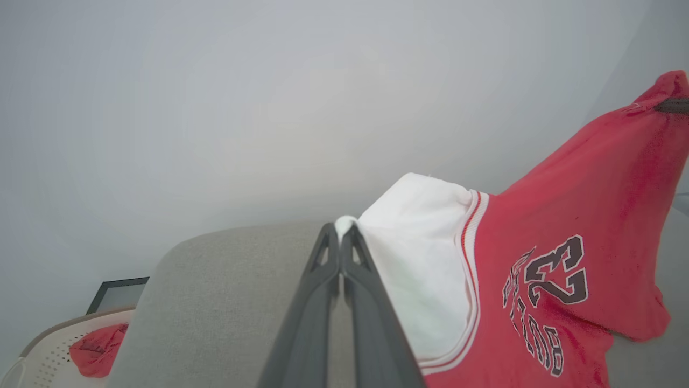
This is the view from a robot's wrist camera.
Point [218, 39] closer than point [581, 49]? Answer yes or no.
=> yes
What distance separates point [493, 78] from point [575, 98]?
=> approx 21.6 cm
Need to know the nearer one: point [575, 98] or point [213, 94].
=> Point [213, 94] is nearer.
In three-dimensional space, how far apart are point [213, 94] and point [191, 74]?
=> I'd say 4.4 cm.
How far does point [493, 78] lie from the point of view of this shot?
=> It's roughly 49.9 cm from the lens.
